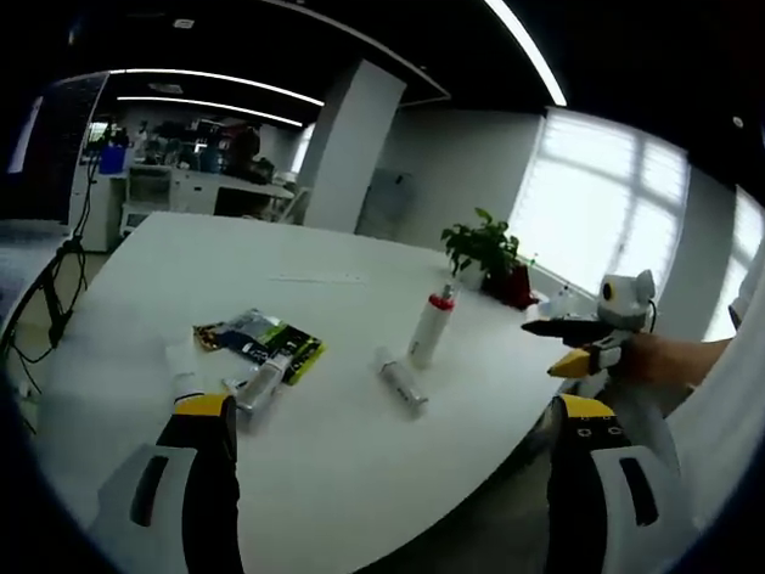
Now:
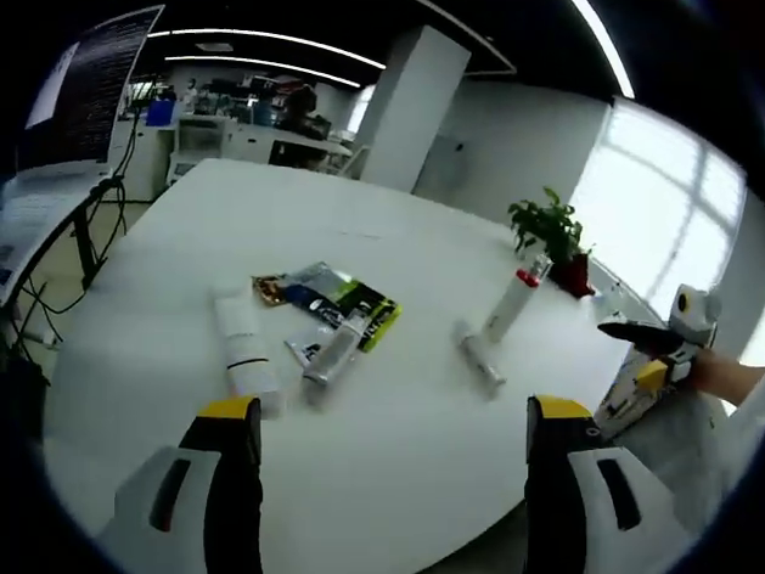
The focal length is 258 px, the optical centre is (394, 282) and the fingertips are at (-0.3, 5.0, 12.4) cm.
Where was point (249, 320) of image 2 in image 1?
[191, 362]
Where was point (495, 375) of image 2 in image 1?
[415, 395]
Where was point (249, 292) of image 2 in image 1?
[191, 340]
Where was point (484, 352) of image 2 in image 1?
[407, 375]
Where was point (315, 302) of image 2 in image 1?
[247, 345]
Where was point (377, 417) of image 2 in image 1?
[300, 440]
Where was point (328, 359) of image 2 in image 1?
[253, 391]
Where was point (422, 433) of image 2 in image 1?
[343, 452]
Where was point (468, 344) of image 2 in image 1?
[391, 371]
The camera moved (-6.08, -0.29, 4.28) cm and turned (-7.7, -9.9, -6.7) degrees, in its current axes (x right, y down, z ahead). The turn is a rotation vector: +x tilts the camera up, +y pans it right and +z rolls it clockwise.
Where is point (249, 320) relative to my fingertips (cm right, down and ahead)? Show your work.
Match in image 1: (191, 362)
Lens distortion: too large to triangulate
Estimated depth ≈ 23.9 cm
Right of the camera ≈ -15.3 cm
Down from the camera ≈ 3.9 cm
Offset = (right, down, depth) - fingertips = (-15.3, 3.9, 23.9) - (-0.3, 5.0, 12.4) = (-15.0, -1.1, 11.5) cm
If I closed now, would that point be between the fingertips? no
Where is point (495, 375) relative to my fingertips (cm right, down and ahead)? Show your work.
Match in image 1: (415, 395)
Lens distortion: too large to triangulate
Estimated depth ≈ 30.2 cm
Right of the camera ≈ 13.2 cm
Down from the camera ≈ 12.0 cm
Offset = (right, down, depth) - fingertips = (13.2, 12.0, 30.2) - (-0.3, 5.0, 12.4) = (13.5, 7.0, 17.8) cm
If I closed now, would that point be between the fingertips? no
